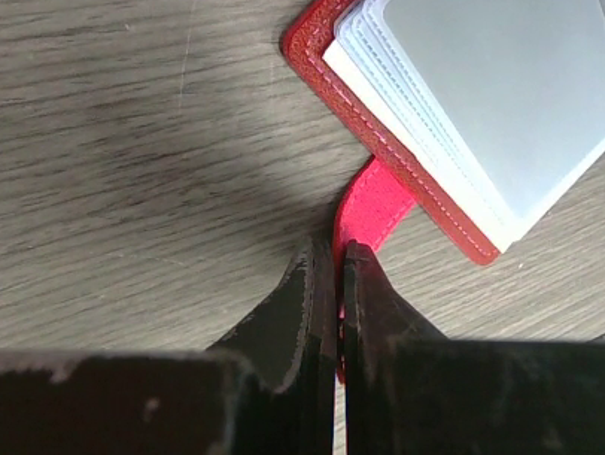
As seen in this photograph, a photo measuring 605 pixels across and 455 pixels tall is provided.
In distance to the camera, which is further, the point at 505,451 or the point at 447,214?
the point at 447,214

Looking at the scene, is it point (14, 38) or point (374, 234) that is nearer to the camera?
point (14, 38)

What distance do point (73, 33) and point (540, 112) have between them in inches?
4.65

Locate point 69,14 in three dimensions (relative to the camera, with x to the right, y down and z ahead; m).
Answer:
(-0.042, -0.039, 0.106)

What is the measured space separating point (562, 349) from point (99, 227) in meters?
0.111

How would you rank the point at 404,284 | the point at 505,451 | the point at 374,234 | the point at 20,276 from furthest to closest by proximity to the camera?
the point at 404,284 → the point at 374,234 → the point at 20,276 → the point at 505,451

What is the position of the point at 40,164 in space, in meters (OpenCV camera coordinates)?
(-0.051, -0.012, 0.117)

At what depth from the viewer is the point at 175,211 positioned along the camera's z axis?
0.134 m

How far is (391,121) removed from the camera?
0.140m

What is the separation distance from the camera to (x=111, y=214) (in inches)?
5.04

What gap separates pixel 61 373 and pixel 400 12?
0.371ft

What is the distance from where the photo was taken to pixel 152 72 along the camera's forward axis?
0.117m

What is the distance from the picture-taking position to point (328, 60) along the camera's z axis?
0.415 feet

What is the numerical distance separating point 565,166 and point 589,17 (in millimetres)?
44

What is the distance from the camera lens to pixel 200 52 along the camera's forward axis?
4.69 inches

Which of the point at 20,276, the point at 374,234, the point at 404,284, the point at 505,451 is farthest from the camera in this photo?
the point at 404,284

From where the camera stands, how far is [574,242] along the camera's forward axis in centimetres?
20.6

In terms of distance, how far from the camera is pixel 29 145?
0.115 metres

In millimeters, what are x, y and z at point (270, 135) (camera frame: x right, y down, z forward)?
(-7, -21, 134)

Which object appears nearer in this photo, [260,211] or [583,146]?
[260,211]

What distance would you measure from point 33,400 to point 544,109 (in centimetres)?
15.3

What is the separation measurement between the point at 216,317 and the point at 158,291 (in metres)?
0.018

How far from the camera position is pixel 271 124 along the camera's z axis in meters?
0.133
